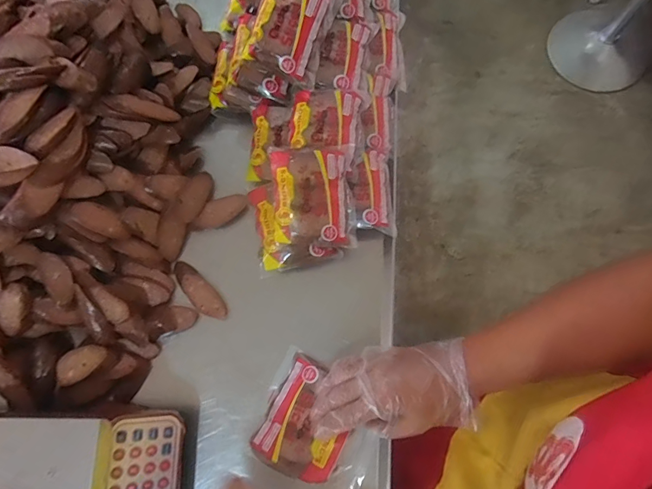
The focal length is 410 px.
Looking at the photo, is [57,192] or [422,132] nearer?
[57,192]

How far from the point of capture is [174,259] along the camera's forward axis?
61.4 cm

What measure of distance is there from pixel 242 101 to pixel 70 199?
0.286 meters

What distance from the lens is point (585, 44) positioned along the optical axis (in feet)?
5.320

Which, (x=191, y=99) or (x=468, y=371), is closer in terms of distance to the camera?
(x=468, y=371)

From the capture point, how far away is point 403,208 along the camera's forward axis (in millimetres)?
1479

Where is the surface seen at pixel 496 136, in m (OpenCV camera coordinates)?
(0.654, -0.414, 1.569)

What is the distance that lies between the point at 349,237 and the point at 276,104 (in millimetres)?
239

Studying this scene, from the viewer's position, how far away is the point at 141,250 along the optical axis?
1.949ft

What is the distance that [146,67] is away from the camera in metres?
0.613

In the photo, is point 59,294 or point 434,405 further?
point 59,294

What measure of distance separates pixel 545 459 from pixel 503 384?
110 mm

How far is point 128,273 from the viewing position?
0.588 metres

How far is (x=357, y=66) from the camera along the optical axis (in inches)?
24.31

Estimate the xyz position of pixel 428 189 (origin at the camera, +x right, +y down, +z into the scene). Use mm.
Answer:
(376, -202, 1498)

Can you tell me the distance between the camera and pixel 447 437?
0.565 m

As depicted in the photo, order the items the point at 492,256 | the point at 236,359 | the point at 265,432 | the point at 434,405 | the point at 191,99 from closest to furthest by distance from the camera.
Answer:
1. the point at 434,405
2. the point at 265,432
3. the point at 236,359
4. the point at 191,99
5. the point at 492,256

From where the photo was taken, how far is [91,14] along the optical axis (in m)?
0.574

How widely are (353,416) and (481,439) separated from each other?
7.97 inches

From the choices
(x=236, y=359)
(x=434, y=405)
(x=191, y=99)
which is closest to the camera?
(x=434, y=405)

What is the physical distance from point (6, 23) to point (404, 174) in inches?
47.49

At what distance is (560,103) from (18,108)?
176.9 cm

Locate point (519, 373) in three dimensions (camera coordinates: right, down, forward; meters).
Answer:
(0.221, 0.147, 0.465)
